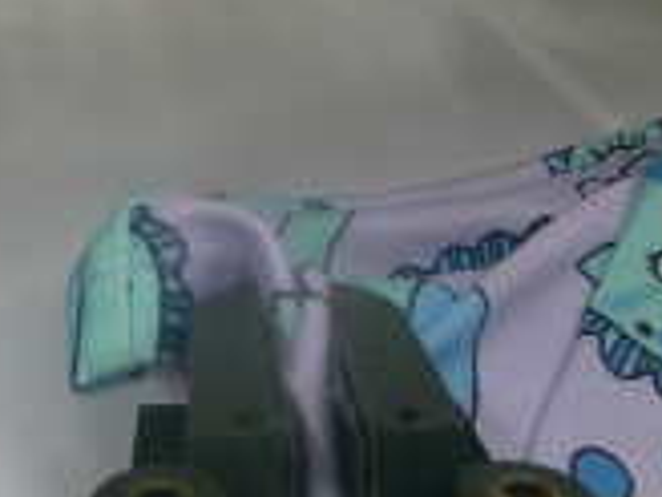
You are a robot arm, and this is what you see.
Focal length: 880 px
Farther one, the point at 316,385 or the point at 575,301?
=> The point at 575,301.
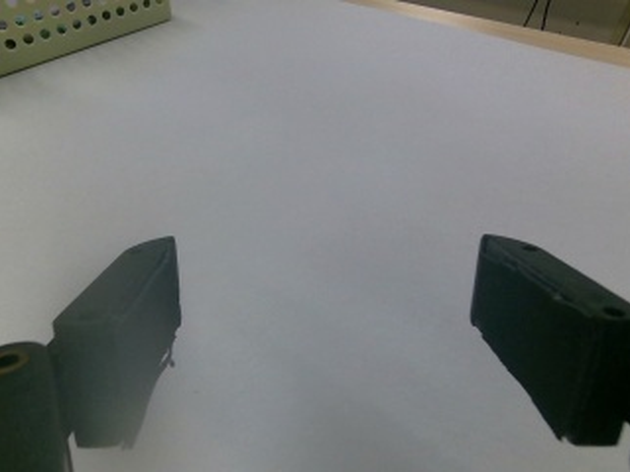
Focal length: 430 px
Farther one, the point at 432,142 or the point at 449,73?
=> The point at 449,73.
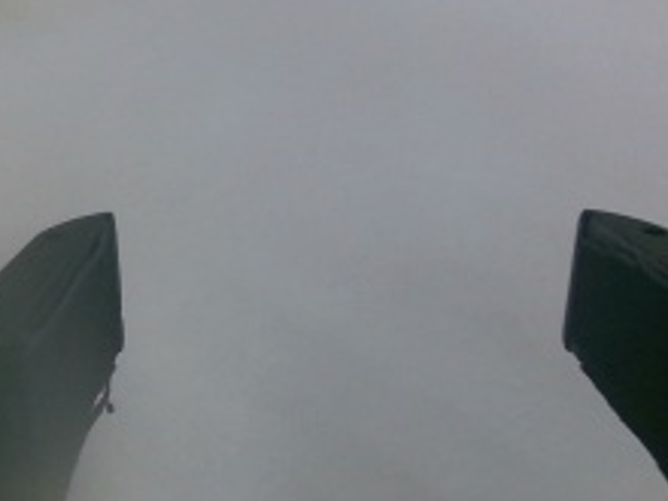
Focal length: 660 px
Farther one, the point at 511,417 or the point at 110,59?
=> The point at 110,59.
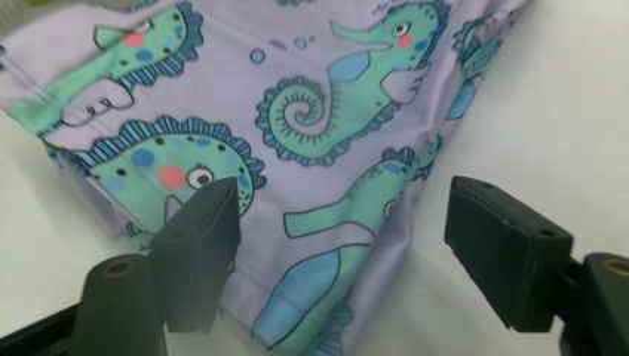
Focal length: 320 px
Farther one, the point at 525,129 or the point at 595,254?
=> The point at 525,129.
